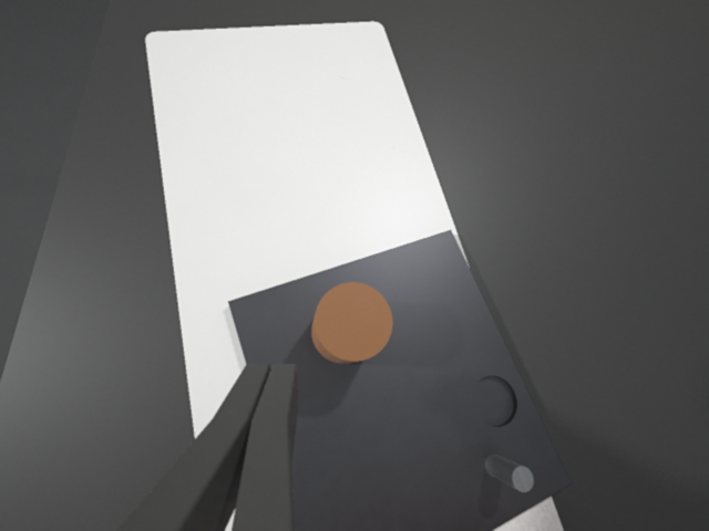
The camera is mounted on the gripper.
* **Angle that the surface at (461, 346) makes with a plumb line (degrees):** 90
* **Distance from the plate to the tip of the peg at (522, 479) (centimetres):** 2.8
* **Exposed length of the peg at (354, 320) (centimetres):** 4.7
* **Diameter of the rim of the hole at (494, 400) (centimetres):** 3.1
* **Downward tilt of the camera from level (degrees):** 71
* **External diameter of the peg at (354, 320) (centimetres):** 4.1
